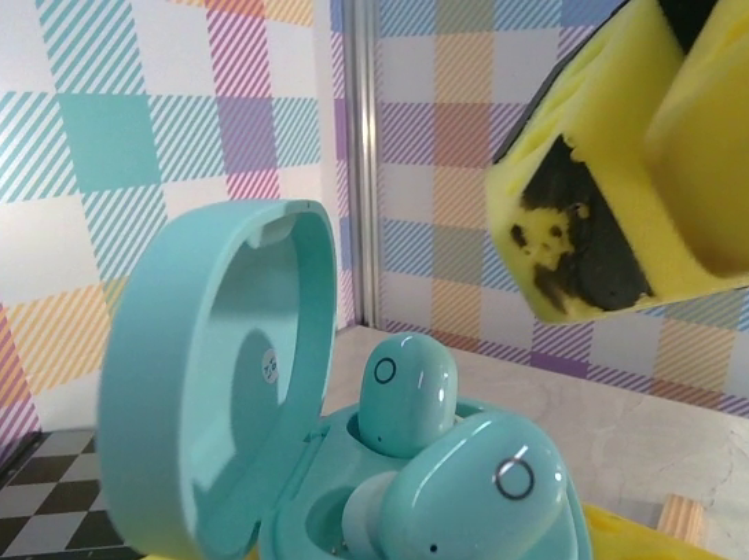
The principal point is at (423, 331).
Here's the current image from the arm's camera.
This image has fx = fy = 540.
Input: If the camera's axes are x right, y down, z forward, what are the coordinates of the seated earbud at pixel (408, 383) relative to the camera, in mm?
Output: -3, 9, 92
